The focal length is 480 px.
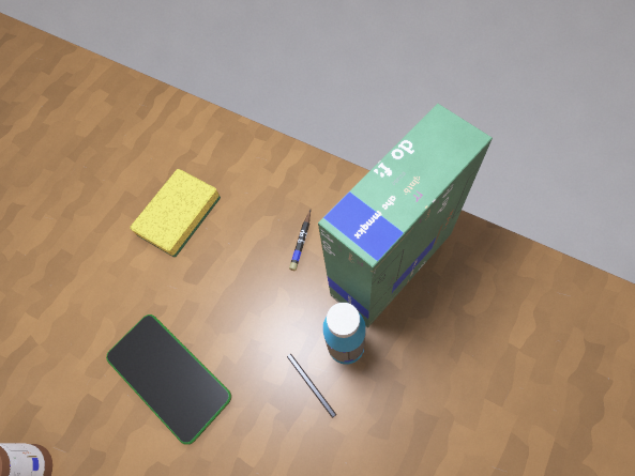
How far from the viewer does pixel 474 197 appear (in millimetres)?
1401

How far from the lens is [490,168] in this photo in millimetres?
1436

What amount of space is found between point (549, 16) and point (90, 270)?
5.674ft

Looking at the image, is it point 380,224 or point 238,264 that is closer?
point 380,224

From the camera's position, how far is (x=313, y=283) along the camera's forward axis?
583 millimetres

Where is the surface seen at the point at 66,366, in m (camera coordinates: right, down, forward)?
(-0.293, 0.150, 0.565)

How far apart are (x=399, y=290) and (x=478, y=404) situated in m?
0.149

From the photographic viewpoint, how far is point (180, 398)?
53.2 centimetres

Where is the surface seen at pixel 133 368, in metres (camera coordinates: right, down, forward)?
(-0.210, 0.149, 0.550)

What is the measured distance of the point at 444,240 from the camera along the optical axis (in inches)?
23.09

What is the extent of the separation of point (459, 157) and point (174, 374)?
15.19 inches

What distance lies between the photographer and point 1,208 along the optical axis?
2.171ft

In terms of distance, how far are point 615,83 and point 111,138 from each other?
1.548 meters

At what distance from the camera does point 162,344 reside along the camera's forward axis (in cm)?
55.8

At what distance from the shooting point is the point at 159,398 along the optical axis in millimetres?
534

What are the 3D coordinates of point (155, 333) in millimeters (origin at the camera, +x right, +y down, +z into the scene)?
(-189, 112, 565)

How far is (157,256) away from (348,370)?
28.0 centimetres

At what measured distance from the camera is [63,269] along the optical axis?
24.29 inches

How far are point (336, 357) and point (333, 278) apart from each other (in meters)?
0.089

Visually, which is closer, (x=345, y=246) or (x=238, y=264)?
(x=345, y=246)
